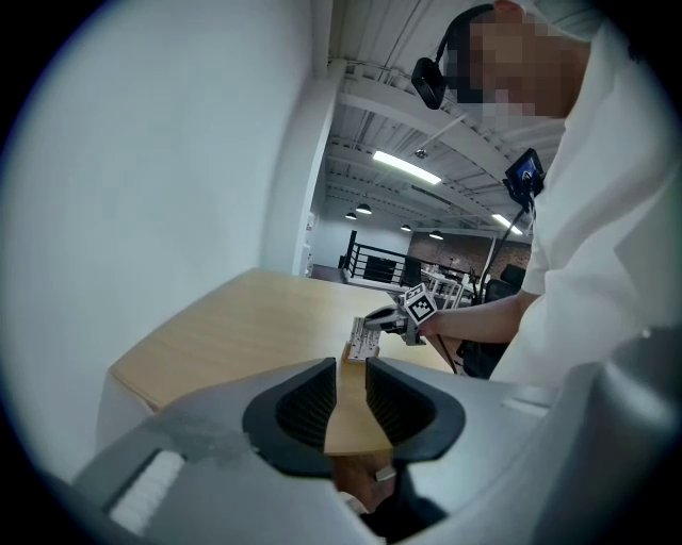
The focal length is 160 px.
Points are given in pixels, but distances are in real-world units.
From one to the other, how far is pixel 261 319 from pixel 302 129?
1434 mm

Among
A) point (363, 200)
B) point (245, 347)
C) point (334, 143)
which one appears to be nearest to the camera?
point (245, 347)

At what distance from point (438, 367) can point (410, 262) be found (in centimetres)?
268.1

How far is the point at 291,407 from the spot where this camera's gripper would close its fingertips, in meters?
0.06

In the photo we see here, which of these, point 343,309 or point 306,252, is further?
point 306,252

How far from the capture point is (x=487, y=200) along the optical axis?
2.64 meters

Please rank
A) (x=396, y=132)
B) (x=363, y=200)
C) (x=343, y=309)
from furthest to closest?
1. (x=363, y=200)
2. (x=396, y=132)
3. (x=343, y=309)

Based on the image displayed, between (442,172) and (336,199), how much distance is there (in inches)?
102.80

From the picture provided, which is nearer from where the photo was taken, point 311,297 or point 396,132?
point 311,297

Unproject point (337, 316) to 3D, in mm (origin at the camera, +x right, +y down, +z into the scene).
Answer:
(-33, 169, 671)

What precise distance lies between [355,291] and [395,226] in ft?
12.28

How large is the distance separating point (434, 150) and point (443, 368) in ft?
9.80

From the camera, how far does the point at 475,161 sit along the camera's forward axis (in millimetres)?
1463

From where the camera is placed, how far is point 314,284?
0.97 m

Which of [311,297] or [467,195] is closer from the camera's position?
[311,297]

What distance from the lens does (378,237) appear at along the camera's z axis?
424.2 centimetres

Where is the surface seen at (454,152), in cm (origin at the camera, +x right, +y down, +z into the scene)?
(168.8, -192.2, 183.6)

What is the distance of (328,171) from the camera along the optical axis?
3714 mm

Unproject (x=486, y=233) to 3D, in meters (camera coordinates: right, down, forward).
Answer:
(3.702, -1.137, 3.355)

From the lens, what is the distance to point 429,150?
79.54 inches

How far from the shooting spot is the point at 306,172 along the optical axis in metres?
1.13

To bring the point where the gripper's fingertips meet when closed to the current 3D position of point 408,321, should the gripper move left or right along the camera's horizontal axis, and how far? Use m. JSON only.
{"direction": "right", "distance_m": 0.165}

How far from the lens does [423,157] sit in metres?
1.67

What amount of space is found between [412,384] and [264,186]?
3.973 ft

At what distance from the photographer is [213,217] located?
1.710 ft

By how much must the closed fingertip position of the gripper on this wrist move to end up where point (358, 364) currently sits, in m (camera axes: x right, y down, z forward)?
(0.031, 0.201, 0.323)

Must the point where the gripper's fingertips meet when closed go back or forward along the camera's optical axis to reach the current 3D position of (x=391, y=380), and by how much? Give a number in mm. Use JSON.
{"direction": "back", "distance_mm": 36}
